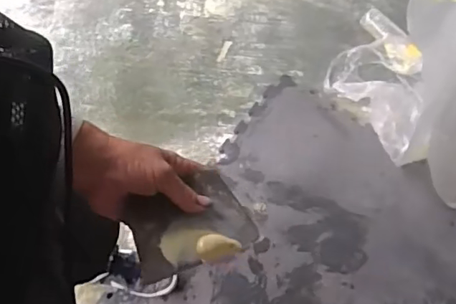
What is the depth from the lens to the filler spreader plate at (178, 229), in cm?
50.7
